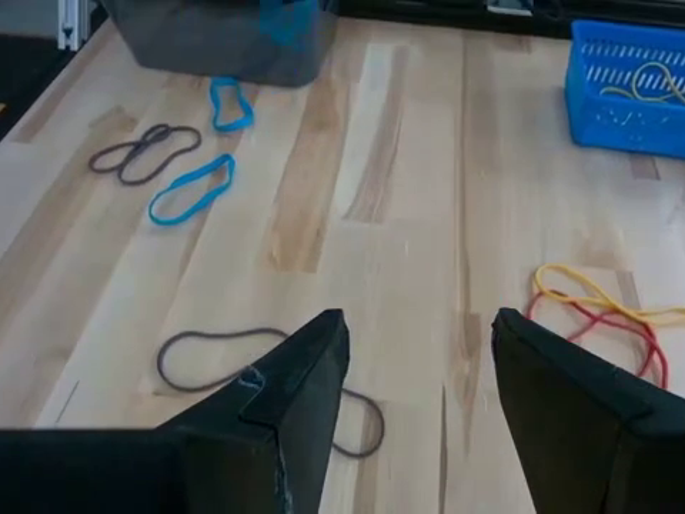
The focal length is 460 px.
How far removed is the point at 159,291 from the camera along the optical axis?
12.23 inches

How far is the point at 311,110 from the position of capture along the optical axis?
1.355 feet

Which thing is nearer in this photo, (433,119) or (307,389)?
(307,389)

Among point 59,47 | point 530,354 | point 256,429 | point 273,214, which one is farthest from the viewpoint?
point 59,47

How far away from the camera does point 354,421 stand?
0.851 feet

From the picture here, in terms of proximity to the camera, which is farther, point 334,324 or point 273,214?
point 273,214

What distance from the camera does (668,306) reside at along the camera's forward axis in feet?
0.96

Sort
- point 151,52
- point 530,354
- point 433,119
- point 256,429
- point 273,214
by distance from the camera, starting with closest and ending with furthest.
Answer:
point 256,429 → point 530,354 → point 273,214 → point 433,119 → point 151,52

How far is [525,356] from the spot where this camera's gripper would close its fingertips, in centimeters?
2.8

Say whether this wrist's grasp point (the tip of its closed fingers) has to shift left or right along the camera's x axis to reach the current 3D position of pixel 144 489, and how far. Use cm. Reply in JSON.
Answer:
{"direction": "left", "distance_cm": 3.5}

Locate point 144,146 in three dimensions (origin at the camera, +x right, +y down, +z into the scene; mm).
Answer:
(-159, -90, 390)

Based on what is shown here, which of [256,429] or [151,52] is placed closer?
[256,429]

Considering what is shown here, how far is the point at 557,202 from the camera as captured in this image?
0.35 metres

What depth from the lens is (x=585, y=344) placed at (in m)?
0.28

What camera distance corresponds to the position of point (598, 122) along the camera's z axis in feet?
1.17

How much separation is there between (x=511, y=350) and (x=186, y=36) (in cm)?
42.0

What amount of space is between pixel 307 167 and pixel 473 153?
137mm

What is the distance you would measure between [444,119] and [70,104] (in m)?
0.33

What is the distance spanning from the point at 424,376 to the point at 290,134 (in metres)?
0.23

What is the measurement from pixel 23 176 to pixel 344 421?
308mm

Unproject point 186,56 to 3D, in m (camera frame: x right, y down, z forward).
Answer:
(-0.140, -0.182, 0.430)

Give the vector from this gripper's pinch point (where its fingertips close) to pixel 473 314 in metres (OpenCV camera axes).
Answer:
(0.065, 0.020, 0.187)

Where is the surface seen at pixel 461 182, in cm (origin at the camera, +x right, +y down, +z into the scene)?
(9.5, -5.9, 36.1)

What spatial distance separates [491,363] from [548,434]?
209mm

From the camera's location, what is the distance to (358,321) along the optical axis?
294 millimetres

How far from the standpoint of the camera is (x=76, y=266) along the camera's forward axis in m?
0.32

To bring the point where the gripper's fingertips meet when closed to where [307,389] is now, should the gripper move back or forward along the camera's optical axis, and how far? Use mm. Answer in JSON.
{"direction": "back", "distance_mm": 37}
